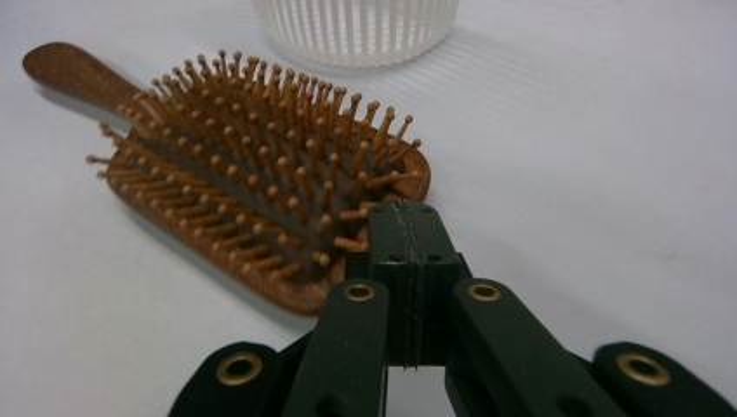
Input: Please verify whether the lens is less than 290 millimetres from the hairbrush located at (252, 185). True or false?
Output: True.
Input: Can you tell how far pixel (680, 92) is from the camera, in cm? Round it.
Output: 19 centimetres.
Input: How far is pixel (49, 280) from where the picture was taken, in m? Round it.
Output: 0.14 metres.
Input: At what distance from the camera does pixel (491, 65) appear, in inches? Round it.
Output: 8 inches.
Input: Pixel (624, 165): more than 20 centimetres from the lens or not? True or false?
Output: False.
